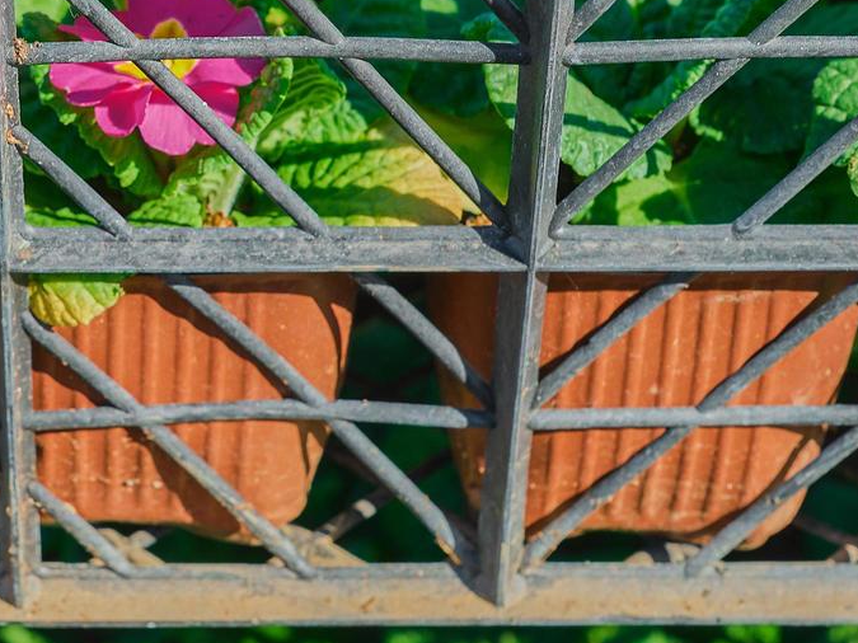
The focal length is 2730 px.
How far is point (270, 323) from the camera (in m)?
0.638
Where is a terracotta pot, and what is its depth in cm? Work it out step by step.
Position in the image: (659, 378)
Edges: (446, 381), (831, 400)
Size in pixels = √((831 − 446)² + (400 − 381)²) = 385 px
Physical size ≈ 9.2 cm
Depth = focal length × physical size / size in pixels = 2730 × 9.2 / 385 = 65.2 cm
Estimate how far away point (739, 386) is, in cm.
63.4
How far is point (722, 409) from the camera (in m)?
0.637
